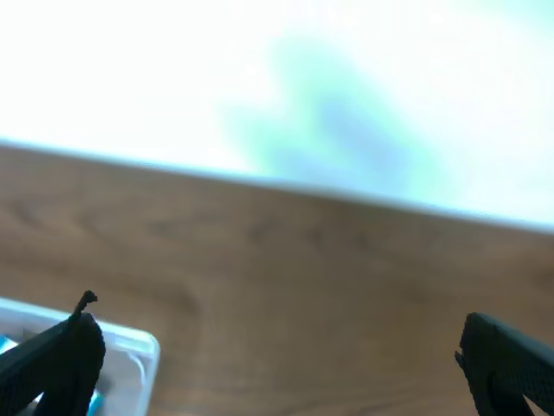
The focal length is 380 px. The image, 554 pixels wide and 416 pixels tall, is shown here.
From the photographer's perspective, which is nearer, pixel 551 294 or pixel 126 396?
pixel 126 396

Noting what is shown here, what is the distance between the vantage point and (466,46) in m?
0.361

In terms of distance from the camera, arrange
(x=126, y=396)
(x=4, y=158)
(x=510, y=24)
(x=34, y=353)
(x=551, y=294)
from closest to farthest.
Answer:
(x=34, y=353) < (x=510, y=24) < (x=126, y=396) < (x=4, y=158) < (x=551, y=294)

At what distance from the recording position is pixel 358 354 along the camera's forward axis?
52.2 centimetres

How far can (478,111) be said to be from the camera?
431 mm

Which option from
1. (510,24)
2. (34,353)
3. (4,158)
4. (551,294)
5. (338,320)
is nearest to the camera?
(34,353)

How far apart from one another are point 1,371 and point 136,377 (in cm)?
46.1

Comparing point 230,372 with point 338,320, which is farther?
point 338,320

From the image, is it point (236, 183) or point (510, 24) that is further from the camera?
point (236, 183)

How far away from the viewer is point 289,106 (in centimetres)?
45.0

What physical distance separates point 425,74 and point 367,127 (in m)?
0.098

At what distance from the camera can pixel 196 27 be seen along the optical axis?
36.5 centimetres

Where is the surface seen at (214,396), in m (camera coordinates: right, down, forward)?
(-0.079, 0.238, 0.470)

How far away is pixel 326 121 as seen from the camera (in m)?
0.469

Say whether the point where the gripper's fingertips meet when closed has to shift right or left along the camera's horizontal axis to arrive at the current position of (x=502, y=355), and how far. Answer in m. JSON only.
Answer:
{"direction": "right", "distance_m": 0.047}

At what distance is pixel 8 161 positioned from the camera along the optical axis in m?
0.577

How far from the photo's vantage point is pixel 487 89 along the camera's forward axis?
403 millimetres

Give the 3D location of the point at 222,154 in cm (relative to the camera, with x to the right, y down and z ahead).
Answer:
(-8.0, -7.8, 54.9)

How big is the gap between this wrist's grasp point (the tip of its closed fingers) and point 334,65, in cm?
35.5

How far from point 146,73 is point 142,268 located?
0.872 ft

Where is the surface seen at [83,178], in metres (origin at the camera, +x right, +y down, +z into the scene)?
(-0.302, -0.046, 0.583)

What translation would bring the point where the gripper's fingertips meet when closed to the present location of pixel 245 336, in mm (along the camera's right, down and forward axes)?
(-43, 141, 415)

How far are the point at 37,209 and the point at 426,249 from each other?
1.992ft

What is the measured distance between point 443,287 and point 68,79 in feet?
1.968

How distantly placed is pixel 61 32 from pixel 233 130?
21.5 centimetres

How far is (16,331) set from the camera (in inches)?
18.50

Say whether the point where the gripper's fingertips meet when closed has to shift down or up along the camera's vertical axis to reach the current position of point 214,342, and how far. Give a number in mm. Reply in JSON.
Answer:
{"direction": "down", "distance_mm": 145}
